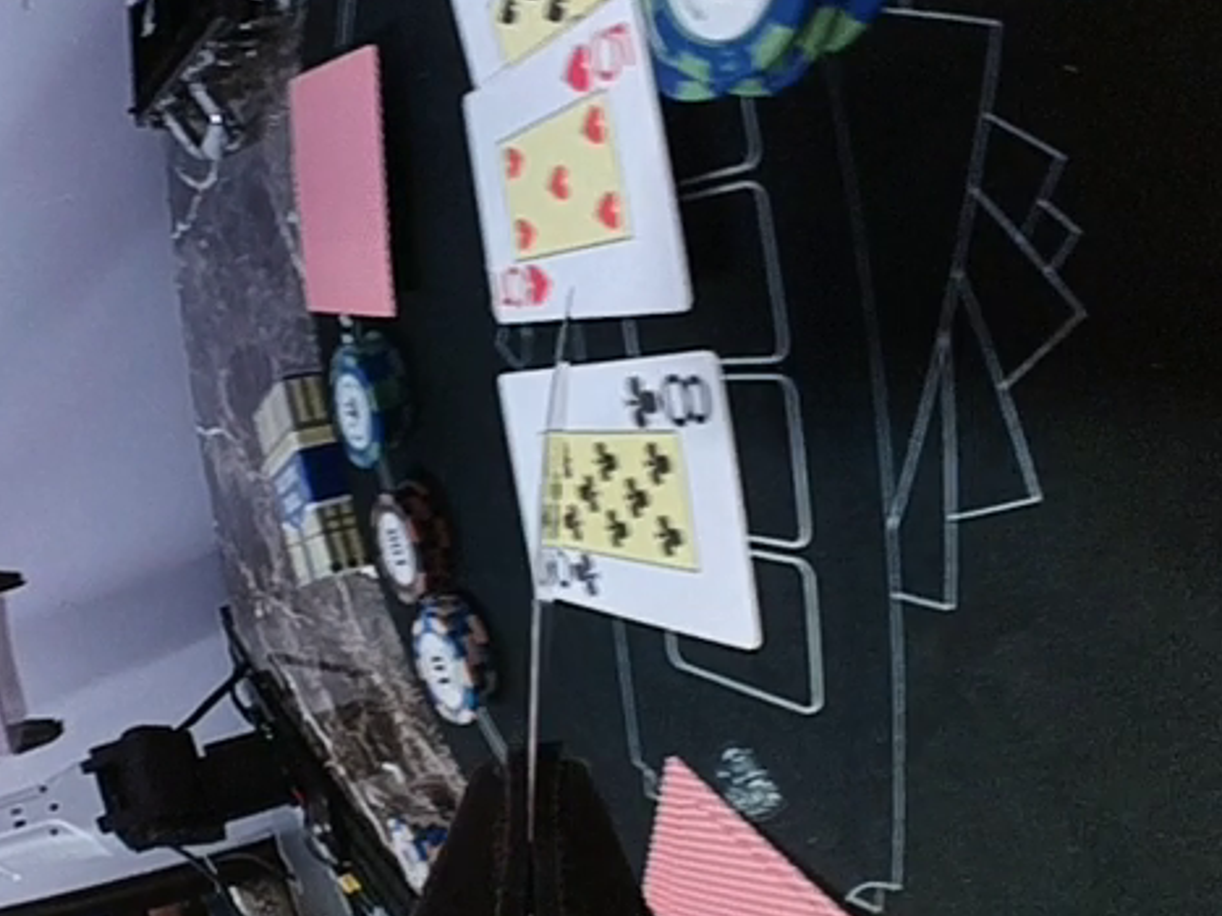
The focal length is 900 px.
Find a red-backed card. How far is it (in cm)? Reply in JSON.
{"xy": [333, 100], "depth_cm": 30.1}
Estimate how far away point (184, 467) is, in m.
0.763
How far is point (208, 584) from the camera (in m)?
0.781
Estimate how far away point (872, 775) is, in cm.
14.8
